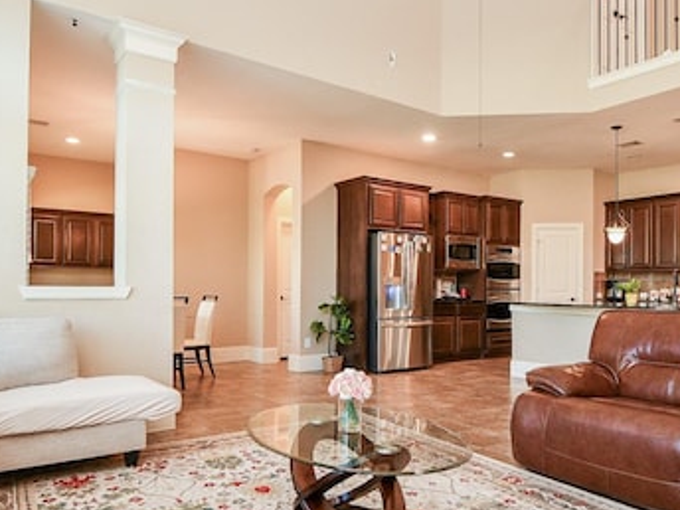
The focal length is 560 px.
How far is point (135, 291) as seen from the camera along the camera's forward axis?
4387mm

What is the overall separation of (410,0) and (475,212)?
11.2 ft

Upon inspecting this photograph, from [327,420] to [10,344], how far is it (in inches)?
87.4

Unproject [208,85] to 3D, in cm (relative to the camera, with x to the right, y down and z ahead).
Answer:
(-126, -165, 572)

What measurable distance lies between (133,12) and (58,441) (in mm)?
3193

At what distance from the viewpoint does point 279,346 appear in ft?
28.4

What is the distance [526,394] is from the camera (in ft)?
10.5

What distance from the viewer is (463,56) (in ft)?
21.4

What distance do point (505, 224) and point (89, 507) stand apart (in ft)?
24.0

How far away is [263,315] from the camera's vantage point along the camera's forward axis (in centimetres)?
853

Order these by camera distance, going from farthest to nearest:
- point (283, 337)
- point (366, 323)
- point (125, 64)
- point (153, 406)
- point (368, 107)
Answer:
point (283, 337)
point (366, 323)
point (368, 107)
point (125, 64)
point (153, 406)

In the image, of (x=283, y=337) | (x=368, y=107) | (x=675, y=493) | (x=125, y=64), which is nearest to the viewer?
(x=675, y=493)

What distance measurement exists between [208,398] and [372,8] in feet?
14.3

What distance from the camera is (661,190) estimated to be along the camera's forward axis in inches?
328

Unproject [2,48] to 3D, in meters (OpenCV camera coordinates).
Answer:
(-2.26, -1.40, 4.13)

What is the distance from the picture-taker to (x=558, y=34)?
239 inches

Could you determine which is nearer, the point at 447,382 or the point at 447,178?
the point at 447,382

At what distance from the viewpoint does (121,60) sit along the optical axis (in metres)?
4.55

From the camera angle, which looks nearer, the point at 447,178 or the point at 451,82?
the point at 451,82

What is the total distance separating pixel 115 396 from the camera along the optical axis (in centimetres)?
337

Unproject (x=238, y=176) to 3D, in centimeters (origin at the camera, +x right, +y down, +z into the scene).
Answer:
(-152, -119, 890)

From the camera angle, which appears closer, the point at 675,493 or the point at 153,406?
the point at 675,493

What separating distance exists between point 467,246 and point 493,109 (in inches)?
105
